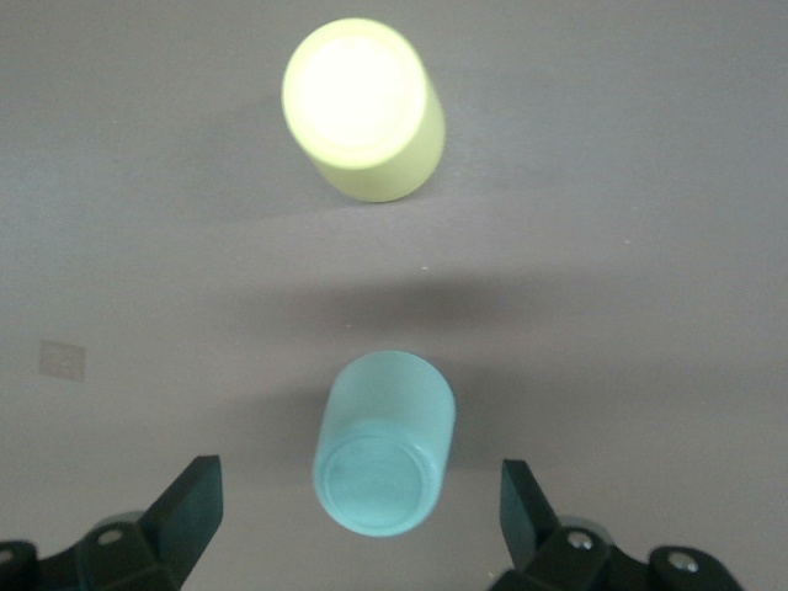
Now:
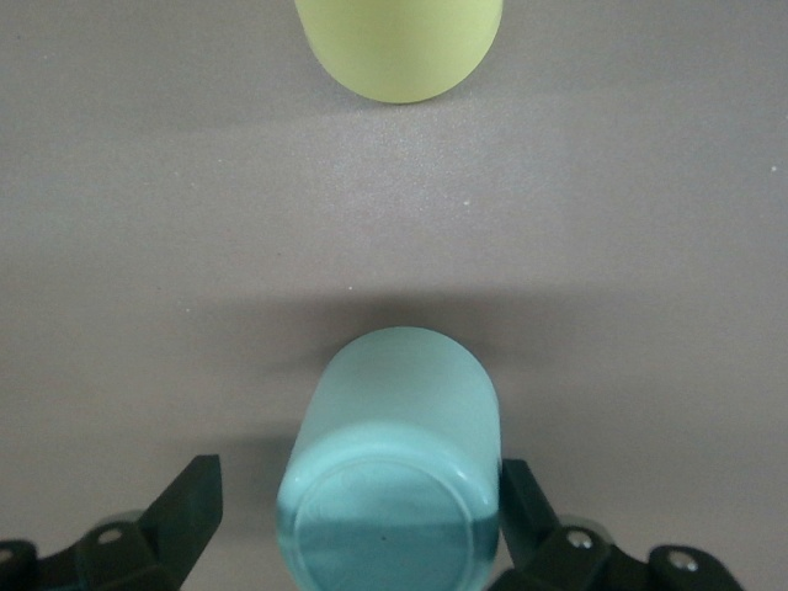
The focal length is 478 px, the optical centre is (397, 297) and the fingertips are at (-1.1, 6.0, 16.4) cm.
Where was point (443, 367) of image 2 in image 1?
[416, 381]
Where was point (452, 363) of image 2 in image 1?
[423, 378]
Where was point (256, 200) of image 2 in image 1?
[284, 249]
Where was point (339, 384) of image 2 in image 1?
[343, 389]
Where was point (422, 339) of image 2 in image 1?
[405, 360]
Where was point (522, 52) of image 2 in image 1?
[455, 173]
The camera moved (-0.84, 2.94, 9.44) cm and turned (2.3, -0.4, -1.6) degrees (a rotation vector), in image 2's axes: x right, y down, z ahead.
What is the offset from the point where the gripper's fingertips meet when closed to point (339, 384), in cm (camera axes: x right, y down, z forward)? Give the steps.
Same point in image 1: (343, 389)
Lens distortion: small
Without the rotation = (343, 389) rotated by (-2.3, 0.4, 1.6) degrees = (343, 407)
Parallax in y = 407 - 384 = 23 px
Pixels from centre = 407 - 297 = 110 px
Depth = (focal length * move down - pixels from centre * move ahead) / parallax = (478 * 2.94 - 110 * 9.44) / 23 = (1405.32 - 1038.4) / 23 = 366.92 / 23 = 16.0 cm
Right of the camera = (x - centre x) * depth / focal length = (339 - 397) * 16.0 / 478 = -1.9 cm
Down from the camera = (y - centre y) * depth / focal length = (384 - 297) * 16.0 / 478 = 2.9 cm
Offset = (right, down, depth) - fingertips = (-1.9, 2.9, 16.0) - (-1.1, 6.0, 16.4) = (-0.8, -3.1, -0.4) cm
Between the fingers? no
